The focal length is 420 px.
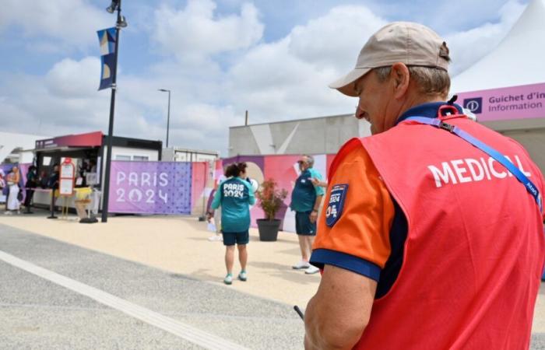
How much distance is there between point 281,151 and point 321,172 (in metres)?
18.7

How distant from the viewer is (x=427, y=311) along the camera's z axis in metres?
0.93

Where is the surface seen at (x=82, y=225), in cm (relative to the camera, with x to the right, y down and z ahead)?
(-575, 154, 1281)

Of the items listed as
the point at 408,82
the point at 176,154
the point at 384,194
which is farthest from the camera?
the point at 176,154

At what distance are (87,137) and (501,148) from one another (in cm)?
1750

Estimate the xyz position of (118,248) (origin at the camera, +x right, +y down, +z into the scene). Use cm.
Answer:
(-314, 150, 868)

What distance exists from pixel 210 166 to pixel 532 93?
10222mm

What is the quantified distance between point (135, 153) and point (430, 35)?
17.6 meters

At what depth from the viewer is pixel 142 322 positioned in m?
4.09

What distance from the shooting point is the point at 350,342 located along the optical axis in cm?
95

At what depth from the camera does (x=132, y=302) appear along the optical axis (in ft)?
15.6

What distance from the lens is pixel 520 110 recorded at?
304 inches

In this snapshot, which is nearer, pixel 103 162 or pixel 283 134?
pixel 103 162

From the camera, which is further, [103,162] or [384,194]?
[103,162]

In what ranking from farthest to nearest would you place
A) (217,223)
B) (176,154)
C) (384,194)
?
(176,154) → (217,223) → (384,194)

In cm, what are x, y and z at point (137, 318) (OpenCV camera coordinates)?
(-133, 142, 419)

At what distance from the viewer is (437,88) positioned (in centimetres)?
113

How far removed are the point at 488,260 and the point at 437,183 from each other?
0.71ft

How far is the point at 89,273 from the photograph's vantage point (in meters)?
6.22

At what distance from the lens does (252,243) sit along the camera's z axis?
10195mm

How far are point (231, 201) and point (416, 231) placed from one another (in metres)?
5.34

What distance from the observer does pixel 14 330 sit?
12.6 feet
